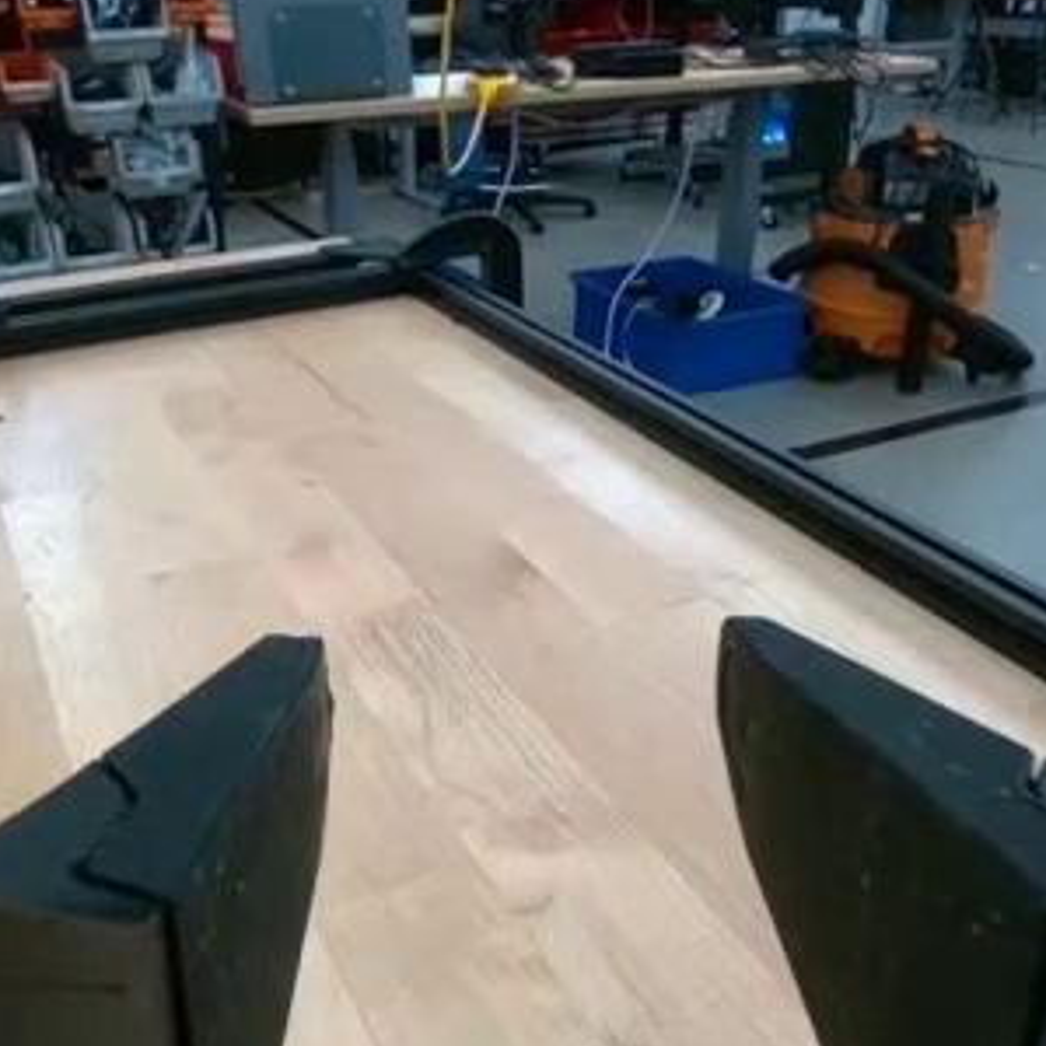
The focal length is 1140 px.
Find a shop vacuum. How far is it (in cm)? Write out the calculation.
Location: (890, 267)
Edge pixels: (864, 149), (919, 391)
Size in pixels = √((919 − 864)² + (391 − 149)²) = 248 px
Real size ≈ 60.9 cm
Distance from the camera = focal length × real size / size in pixels = 1140 × 60.9 / 248 = 279.9 cm
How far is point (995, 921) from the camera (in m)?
0.064
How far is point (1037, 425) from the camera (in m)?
2.507
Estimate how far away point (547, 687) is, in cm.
37.3
